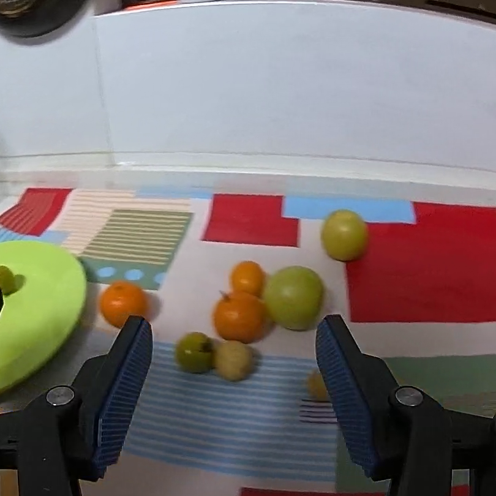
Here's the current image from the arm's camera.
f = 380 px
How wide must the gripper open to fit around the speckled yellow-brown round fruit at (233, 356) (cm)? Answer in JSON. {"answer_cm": 2.7}
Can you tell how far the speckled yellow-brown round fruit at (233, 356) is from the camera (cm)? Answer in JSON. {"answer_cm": 24.7}
